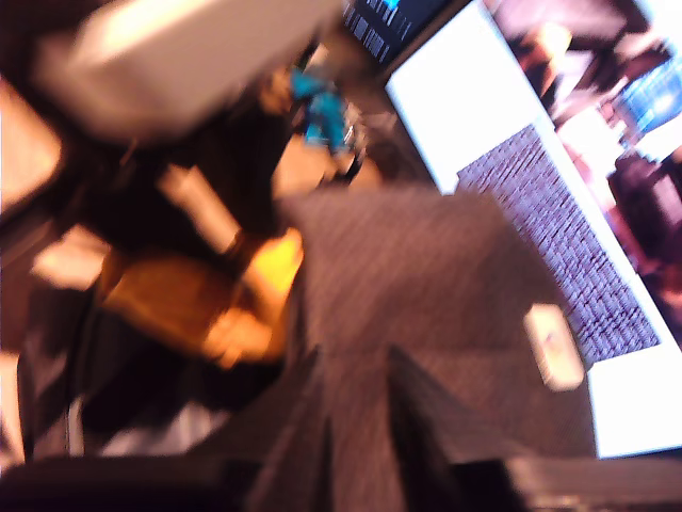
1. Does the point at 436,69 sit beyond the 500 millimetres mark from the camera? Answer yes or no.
Yes.
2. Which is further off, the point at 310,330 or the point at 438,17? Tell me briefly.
the point at 438,17
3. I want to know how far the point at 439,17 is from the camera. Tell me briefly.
579 millimetres from the camera.
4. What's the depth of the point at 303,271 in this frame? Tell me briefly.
It's about 209 millimetres away.
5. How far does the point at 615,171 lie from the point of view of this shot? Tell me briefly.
The depth is 496 millimetres.
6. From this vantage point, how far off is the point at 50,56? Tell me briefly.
The depth is 122 millimetres.
